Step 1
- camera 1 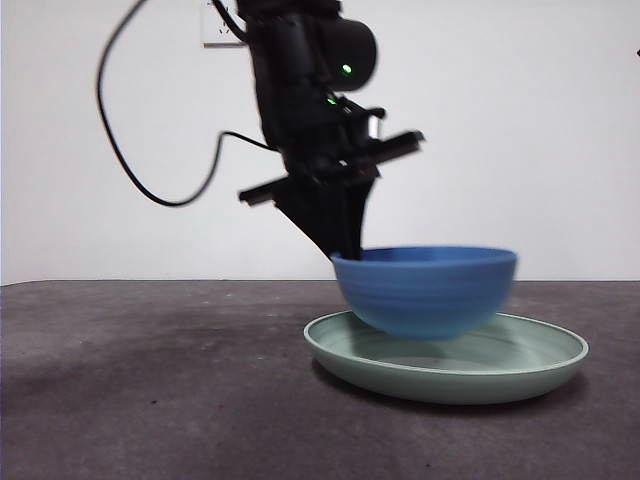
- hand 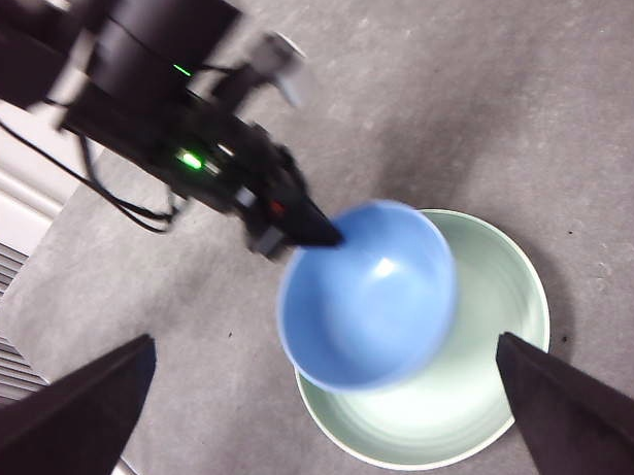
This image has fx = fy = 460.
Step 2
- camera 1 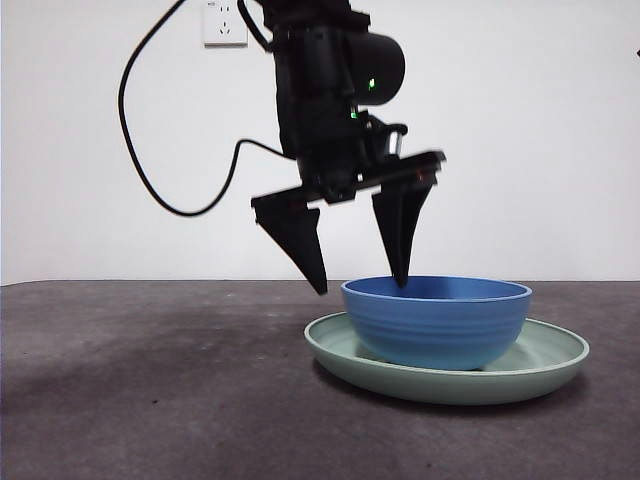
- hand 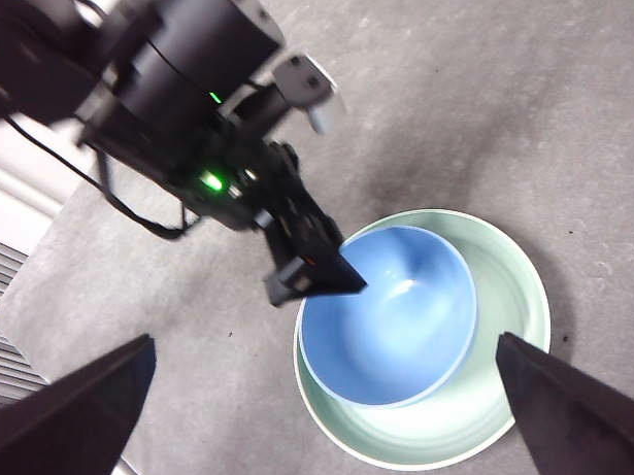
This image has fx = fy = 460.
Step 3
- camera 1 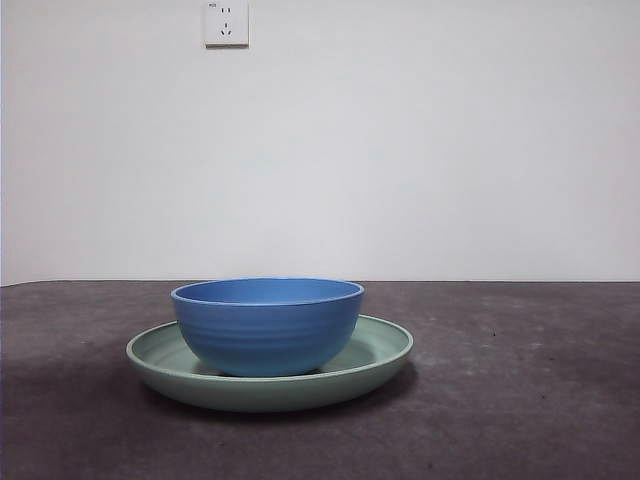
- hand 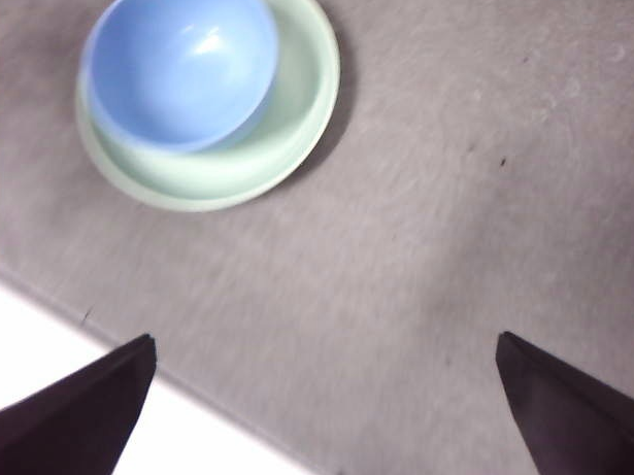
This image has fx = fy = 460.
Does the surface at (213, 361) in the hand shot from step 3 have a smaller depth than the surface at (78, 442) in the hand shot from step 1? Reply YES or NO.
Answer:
NO.
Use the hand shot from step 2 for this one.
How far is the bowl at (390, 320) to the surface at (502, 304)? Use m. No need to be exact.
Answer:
0.09 m.
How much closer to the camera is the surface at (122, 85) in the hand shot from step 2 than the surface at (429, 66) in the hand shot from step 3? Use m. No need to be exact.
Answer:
0.12 m.
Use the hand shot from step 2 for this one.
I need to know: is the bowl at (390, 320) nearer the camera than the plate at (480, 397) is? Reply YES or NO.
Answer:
NO.
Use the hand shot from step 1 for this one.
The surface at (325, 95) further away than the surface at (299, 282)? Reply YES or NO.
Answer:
YES.
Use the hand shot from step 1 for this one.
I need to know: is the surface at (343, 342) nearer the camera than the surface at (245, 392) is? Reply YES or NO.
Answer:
YES.
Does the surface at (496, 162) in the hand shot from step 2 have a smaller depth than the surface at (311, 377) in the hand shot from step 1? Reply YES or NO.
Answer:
NO.
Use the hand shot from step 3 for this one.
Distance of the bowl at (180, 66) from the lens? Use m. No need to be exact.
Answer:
0.37 m.
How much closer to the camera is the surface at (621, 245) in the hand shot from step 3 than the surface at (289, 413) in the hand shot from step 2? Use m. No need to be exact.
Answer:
0.08 m.
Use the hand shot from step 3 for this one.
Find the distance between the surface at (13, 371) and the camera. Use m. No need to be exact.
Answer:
0.36 m.
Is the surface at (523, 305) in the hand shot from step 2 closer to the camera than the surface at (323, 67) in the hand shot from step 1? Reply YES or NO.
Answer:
YES.
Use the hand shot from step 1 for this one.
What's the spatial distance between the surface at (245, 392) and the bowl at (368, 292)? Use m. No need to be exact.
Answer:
0.16 m.
